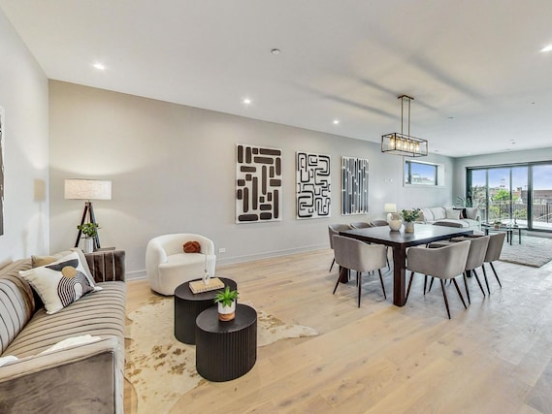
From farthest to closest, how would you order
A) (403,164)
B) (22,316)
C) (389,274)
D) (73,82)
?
(403,164) → (389,274) → (73,82) → (22,316)

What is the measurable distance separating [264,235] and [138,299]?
2.55 m

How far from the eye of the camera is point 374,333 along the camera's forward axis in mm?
2573

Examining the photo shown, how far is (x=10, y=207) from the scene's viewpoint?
247 cm

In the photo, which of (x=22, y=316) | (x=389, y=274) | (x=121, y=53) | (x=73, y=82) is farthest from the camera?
(x=389, y=274)

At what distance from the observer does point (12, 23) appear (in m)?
2.50

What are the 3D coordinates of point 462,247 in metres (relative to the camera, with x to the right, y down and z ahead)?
(2.12, 0.46, 2.99)

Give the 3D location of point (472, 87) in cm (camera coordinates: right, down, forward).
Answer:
(275, -166, 365)

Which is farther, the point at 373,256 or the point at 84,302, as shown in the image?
the point at 373,256

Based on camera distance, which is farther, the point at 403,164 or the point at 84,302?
the point at 403,164

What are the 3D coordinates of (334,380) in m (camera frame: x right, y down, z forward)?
(0.42, 1.25, 1.93)

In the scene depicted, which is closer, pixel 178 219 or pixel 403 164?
pixel 178 219

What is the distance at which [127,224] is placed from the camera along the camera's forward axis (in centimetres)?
415

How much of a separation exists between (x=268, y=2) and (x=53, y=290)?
2.79m

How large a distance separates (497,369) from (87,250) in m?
4.36

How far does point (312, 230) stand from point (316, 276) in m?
1.99

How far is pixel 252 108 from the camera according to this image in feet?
15.3

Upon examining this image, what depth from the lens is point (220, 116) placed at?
489 centimetres

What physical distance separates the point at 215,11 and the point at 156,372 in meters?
2.90

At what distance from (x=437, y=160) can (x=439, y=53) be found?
7720mm

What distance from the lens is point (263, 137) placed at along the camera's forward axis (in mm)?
5393

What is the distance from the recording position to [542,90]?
12.0 ft

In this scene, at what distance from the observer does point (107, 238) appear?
4032 millimetres
